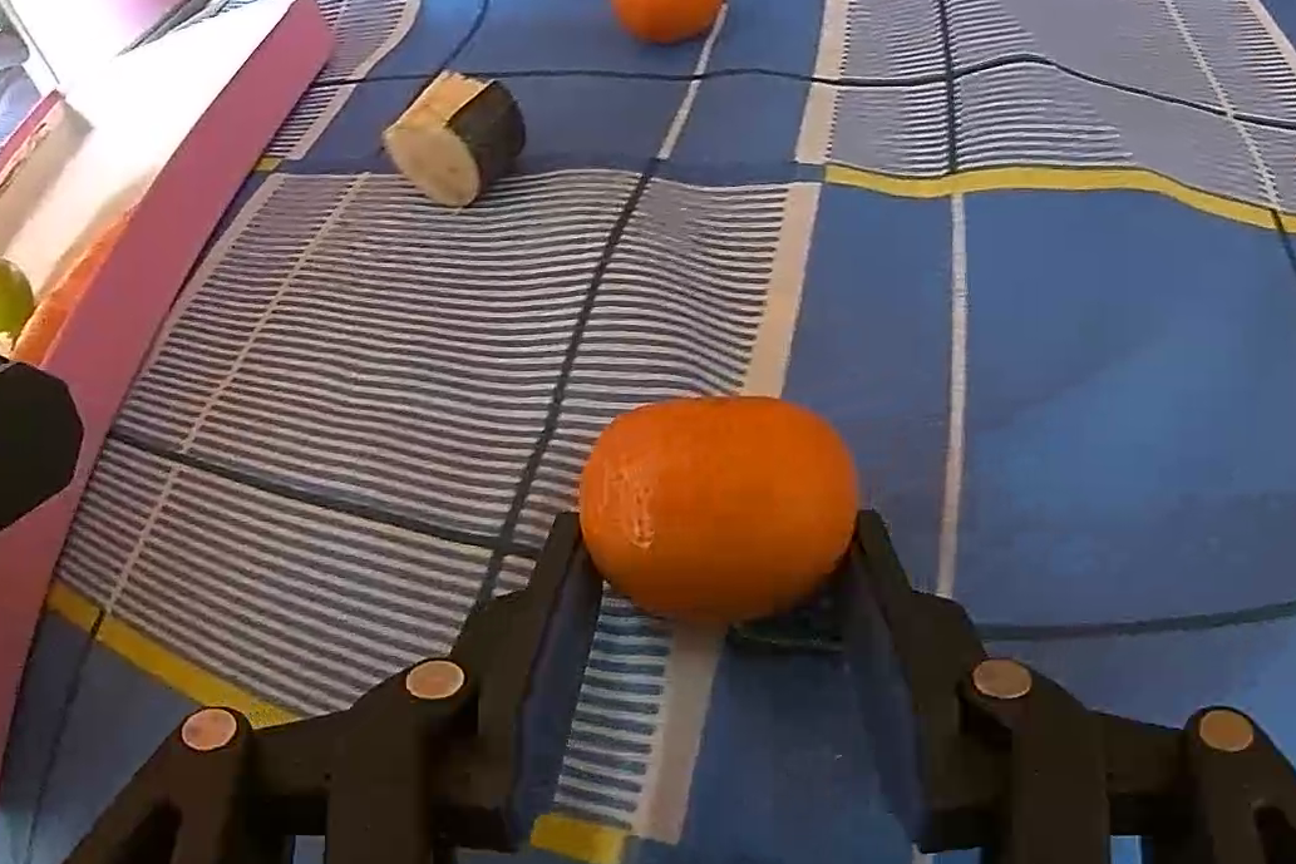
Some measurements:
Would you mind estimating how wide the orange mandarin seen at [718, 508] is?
I'd say 0.040 metres.
